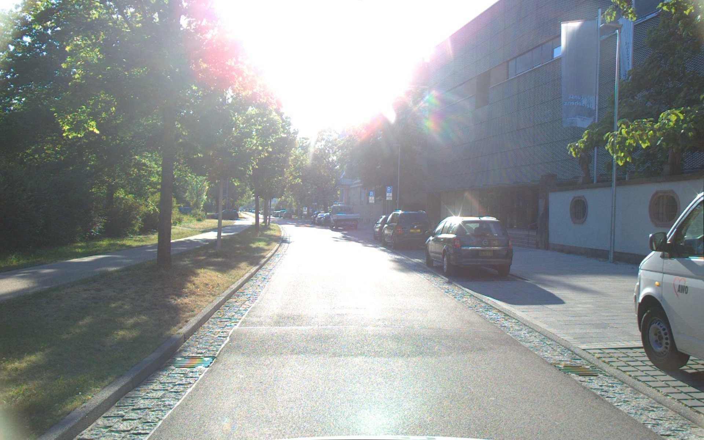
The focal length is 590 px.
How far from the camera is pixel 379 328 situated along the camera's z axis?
8168 millimetres

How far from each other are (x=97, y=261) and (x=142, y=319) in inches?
303

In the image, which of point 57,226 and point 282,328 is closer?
point 282,328

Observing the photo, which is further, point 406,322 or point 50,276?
point 50,276

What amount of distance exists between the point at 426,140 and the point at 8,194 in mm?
44911

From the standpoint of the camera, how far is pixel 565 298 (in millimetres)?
11417

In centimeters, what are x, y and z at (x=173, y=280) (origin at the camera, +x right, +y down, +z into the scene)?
(-341, 113, 1093)

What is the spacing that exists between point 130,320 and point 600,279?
10804mm

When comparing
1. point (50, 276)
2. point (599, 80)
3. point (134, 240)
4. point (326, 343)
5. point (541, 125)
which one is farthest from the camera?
point (541, 125)

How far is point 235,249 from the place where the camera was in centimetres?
2206

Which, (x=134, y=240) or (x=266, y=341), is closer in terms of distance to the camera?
(x=266, y=341)

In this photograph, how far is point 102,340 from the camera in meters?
6.77

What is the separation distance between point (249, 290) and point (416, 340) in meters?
5.40

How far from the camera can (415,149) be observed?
60.7 m

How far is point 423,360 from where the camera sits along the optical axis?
6503 millimetres

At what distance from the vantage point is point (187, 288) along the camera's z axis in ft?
34.8

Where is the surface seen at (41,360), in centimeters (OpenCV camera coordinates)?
(-311, 135, 582)

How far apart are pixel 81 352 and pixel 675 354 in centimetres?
631

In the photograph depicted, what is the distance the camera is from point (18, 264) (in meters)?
13.8

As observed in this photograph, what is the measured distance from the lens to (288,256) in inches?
806

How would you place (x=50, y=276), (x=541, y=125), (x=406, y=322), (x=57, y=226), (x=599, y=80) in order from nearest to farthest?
(x=406, y=322), (x=50, y=276), (x=57, y=226), (x=599, y=80), (x=541, y=125)

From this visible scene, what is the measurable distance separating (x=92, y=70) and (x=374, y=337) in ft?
23.5

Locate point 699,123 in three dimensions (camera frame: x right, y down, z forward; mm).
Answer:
(8334, -2160, 14438)
